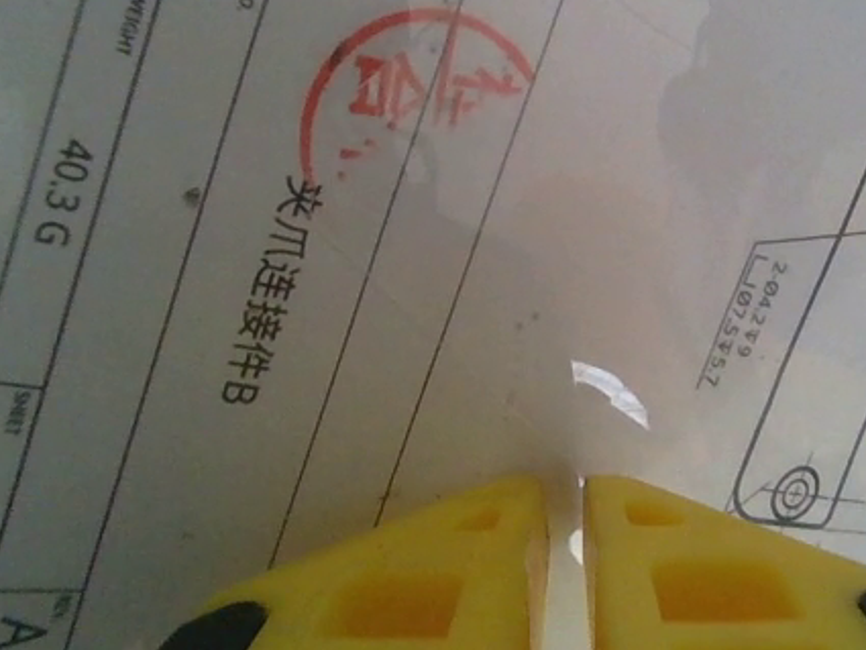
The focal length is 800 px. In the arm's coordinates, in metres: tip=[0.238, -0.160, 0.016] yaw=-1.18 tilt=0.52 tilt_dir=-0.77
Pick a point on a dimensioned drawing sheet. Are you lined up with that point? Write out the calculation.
Dimensioned drawing sheet: pixel (420, 115)
Where the gripper would land: (560, 515)
Error right in the picture ≈ -0.014 m
Error up in the picture ≈ 0.047 m
Picture right, in the arm's axes = (cos(yaw), sin(yaw)) = (cos(-1.18), sin(-1.18)) = (0.381, -0.925)
Picture up, in the arm's axes = (-sin(yaw), cos(yaw)) = (0.925, 0.381)
Move = error right * picture right + error up * picture up = -0.014 * (0.381, -0.925) + 0.047 * (0.925, 0.381) = (0.038, 0.031) m
Target = tip + move = (0.238, -0.160) + (0.038, 0.031) = (0.276, -0.129) m
Distance to move = sqrt(0.038^2 + 0.031^2) = 0.049 m
Lined up (within 0.02 m)? 0.049 >= 0.02, so no
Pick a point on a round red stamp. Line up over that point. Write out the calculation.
Round red stamp: pixel (420, 66)
Where the gripper would land: (560, 515)
Error right in the picture ≈ -0.015 m
Error up in the picture ≈ 0.051 m
Picture right, in the arm's axes = (cos(yaw), sin(yaw)) = (cos(-1.18), sin(-1.18)) = (0.381, -0.925)
Picture up, in the arm's axes = (-sin(yaw), cos(yaw)) = (0.925, 0.381)
Move = error right * picture right + error up * picture up = -0.015 * (0.381, -0.925) + 0.051 * (0.925, 0.381) = (0.041, 0.033) m
Target = tip + move = (0.238, -0.160) + (0.041, 0.033) = (0.279, -0.127) m
Distance to move = sqrt(0.041^2 + 0.033^2) = 0.053 m
Lined up already (within 0.02 m)? 0.053 >= 0.02, so no
